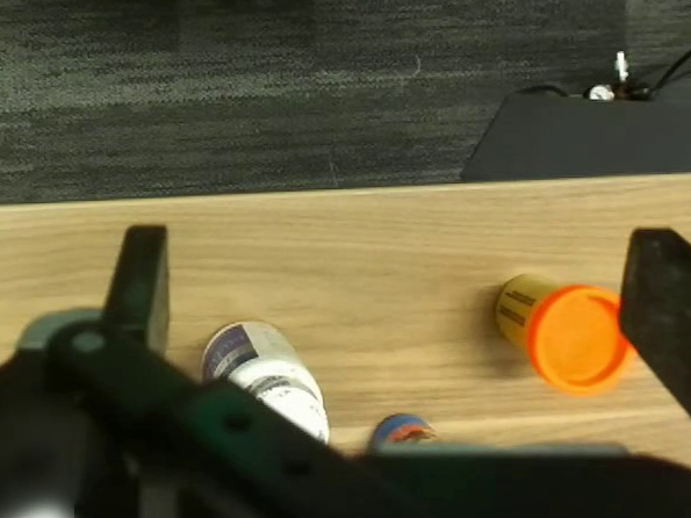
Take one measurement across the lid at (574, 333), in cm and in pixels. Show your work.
True size ≈ 5.1 cm
Endpoints: (562, 288), (591, 394)
Size in pixels = √((591 − 562)² + (394 − 288)²) = 110 px
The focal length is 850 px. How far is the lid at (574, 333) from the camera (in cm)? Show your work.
Distance from the camera = focal length × true size / size in pixels = 850 × 5.1 / 110 = 39.4 cm
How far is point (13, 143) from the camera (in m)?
1.450
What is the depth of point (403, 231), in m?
0.432
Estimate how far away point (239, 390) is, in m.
0.097
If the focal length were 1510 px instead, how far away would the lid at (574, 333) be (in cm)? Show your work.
Distance from the camera = focal length × true size / size in pixels = 1510 × 5.1 / 110 = 70.0 cm
